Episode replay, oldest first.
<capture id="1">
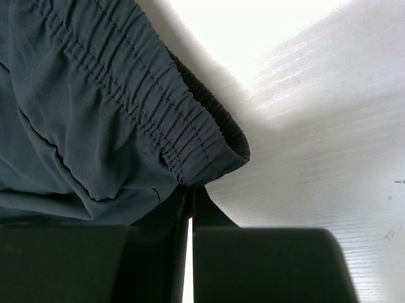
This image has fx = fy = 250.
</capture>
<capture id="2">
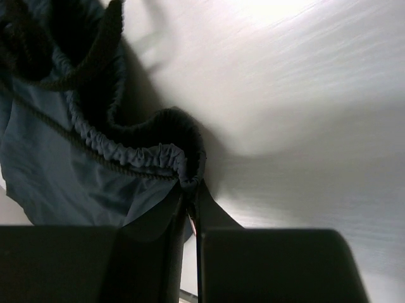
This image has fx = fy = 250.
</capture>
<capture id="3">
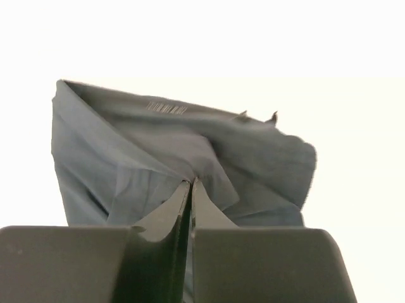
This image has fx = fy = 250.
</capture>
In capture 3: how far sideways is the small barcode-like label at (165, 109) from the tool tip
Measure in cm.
About 3.1 centimetres left, I think.
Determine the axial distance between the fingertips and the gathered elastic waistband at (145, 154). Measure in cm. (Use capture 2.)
Approximately 0.9 centimetres.
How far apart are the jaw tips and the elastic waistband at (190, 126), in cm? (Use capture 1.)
The gap is 4.0 centimetres.
